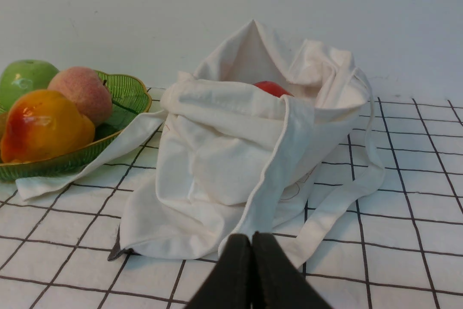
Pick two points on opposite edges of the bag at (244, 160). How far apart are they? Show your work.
Real size ≈ 18.6 cm
Edge pixels: (173, 84), (320, 241)
Apparent size = sqrt((320 - 173)^2 + (241 - 84)^2) = 215 px
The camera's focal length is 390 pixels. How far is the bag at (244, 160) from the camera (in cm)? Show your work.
Depth = focal length * real size / apparent size = 390 * 18.6 / 215 = 33.7 cm
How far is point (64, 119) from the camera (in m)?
0.382
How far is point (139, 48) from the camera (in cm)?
57.4
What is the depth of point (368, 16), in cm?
51.8
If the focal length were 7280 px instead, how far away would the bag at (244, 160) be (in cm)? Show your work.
Depth = focal length * real size / apparent size = 7280 * 18.6 / 215 = 629.8 cm
